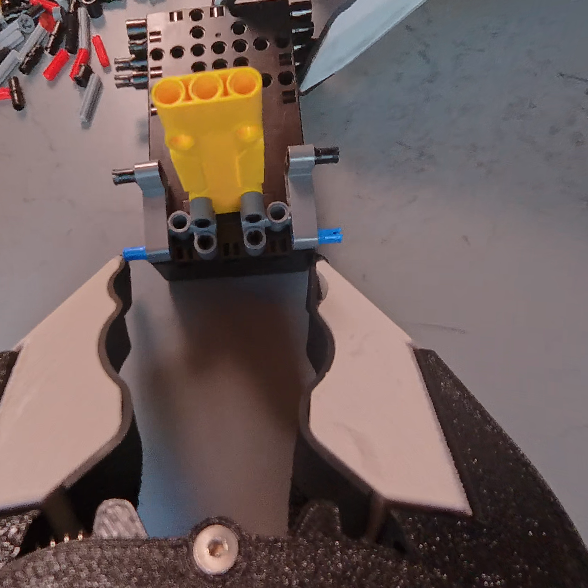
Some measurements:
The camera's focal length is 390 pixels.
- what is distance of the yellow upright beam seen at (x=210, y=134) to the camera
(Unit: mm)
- 95 mm
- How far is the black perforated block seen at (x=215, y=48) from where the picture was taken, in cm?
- 15.3 cm
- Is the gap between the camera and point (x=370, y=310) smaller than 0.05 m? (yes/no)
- No
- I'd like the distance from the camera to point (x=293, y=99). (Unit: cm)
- 14.9 cm
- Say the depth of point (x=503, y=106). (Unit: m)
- 0.182 m
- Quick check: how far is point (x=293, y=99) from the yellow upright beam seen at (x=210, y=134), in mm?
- 67 mm
